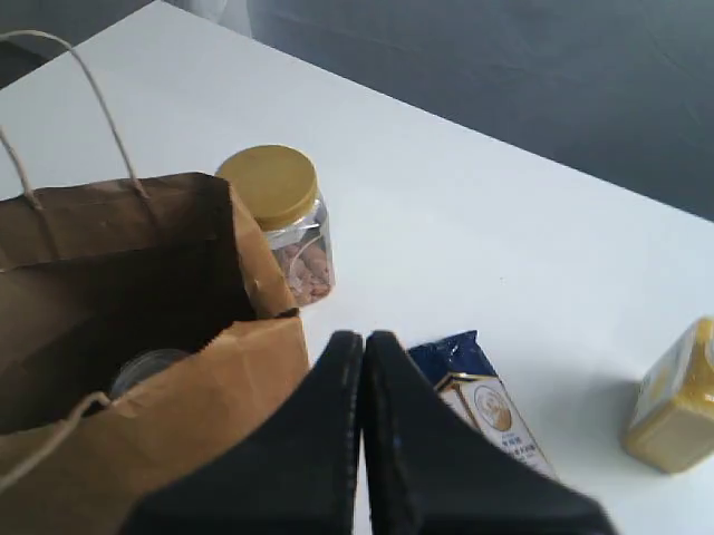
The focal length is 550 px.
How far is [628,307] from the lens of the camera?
0.592 m

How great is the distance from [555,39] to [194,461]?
2.964 feet

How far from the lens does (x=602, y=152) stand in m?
1.068

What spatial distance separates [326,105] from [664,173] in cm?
64.4

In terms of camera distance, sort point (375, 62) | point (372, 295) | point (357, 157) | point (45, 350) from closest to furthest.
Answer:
point (45, 350), point (372, 295), point (357, 157), point (375, 62)

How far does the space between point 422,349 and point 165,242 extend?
0.892 ft

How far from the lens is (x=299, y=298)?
58.4cm

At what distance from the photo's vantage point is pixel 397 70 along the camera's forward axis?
1233 mm

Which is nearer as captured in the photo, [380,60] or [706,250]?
[706,250]

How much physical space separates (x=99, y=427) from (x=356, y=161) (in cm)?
52.9

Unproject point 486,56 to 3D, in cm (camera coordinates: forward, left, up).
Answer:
(106.5, -25.3, 36.4)

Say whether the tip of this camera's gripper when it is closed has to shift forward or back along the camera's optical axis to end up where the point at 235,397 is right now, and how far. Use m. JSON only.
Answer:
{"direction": "forward", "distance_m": 0.213}

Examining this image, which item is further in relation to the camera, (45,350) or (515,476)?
(45,350)

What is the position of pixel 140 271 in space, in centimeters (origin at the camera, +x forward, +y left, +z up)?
(42.3, 16.5, -2.0)

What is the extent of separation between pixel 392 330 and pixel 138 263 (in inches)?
10.79

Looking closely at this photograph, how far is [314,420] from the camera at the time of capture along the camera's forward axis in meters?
0.079

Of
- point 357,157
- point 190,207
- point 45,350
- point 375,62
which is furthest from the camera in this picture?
point 375,62

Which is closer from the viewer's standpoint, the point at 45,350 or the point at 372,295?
the point at 45,350

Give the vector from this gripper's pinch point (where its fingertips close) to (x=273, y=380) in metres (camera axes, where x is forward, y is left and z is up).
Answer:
(0.236, 0.055, -0.054)

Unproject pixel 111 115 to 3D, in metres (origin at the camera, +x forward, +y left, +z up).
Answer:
(0.825, 0.364, 0.193)

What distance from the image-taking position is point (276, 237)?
49.7cm

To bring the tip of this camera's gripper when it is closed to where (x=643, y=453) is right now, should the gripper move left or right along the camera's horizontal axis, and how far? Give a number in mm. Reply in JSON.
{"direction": "right", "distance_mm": 244}

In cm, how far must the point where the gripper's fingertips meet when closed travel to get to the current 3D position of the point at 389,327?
47.0

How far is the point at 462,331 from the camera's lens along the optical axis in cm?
57.9

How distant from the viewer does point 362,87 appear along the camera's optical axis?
0.850 m

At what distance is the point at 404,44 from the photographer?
1.172m

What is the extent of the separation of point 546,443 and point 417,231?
27.4 cm
